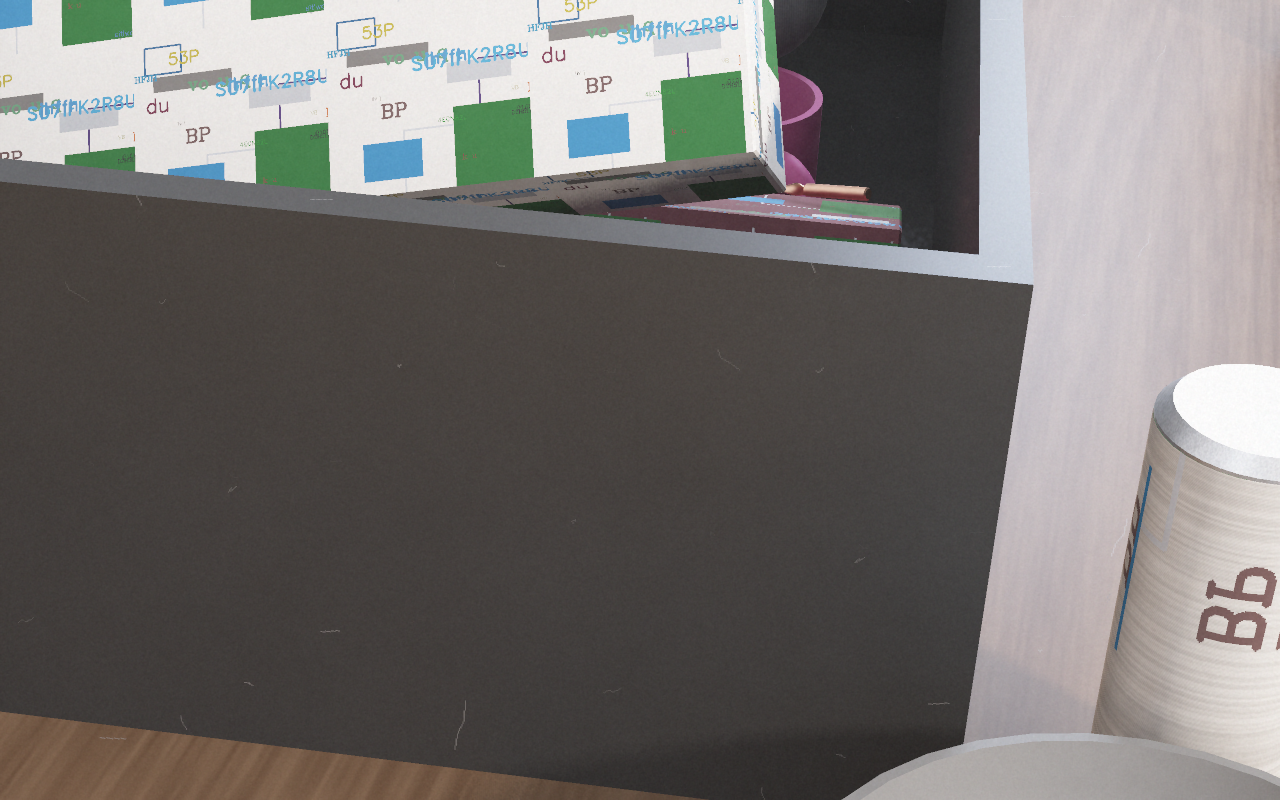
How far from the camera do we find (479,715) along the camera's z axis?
597 mm

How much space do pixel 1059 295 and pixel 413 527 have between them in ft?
1.261

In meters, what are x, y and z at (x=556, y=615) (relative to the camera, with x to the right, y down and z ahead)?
(-0.022, 0.057, 0.576)

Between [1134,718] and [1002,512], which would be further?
[1002,512]

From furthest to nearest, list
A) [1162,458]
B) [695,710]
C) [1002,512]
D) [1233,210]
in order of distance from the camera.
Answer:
1. [1233,210]
2. [1002,512]
3. [695,710]
4. [1162,458]

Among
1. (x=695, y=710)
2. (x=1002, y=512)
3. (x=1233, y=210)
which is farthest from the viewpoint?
(x=1233, y=210)

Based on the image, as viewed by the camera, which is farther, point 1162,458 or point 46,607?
point 46,607

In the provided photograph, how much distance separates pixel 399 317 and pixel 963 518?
0.150 m

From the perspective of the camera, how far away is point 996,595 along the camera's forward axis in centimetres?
69.0

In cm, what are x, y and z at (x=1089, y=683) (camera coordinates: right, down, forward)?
(13.6, 8.6, 65.3)

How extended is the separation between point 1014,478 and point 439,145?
238 millimetres

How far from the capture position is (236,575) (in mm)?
584

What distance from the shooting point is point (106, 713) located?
2.020 ft

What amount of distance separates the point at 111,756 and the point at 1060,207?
0.503m

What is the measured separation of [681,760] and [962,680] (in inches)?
3.24

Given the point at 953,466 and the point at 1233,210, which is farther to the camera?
the point at 1233,210

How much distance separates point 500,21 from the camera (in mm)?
654

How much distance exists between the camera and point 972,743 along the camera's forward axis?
21.13 inches

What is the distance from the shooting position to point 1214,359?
828 mm

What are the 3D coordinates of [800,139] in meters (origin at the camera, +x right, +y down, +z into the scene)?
(0.061, -0.098, 0.815)

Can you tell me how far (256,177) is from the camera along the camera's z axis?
666 millimetres

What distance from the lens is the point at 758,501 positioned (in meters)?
0.548

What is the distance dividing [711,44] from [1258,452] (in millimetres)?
211
